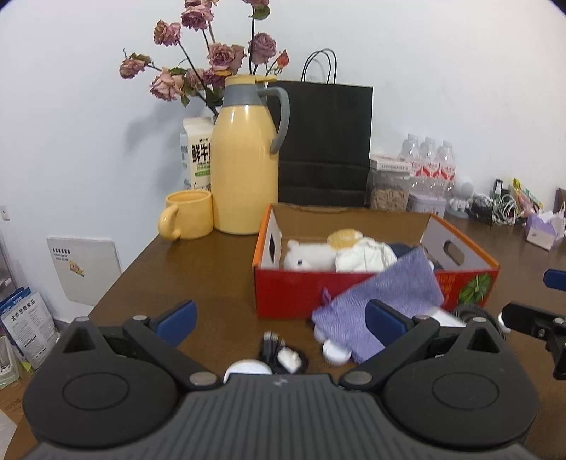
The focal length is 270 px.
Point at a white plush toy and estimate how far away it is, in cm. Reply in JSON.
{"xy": [308, 257], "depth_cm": 35.1}
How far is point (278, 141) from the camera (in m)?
0.457
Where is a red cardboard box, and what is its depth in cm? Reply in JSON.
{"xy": [294, 294], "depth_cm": 27.6}
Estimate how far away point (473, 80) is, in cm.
57.8
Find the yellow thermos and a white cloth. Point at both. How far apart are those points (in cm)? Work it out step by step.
Yellow thermos: pixel (244, 163), depth ≈ 46.9 cm
White cloth: pixel (364, 257), depth ≈ 32.8 cm
Difference across the image ≈ 23.7 cm
Depth difference = 46.9 - 32.8 = 14.1 cm
Distance = sqrt(difference across the image^2 + depth difference^2) = sqrt(23.7^2 + 14.1^2) = 27.6 cm
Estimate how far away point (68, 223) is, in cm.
79.5
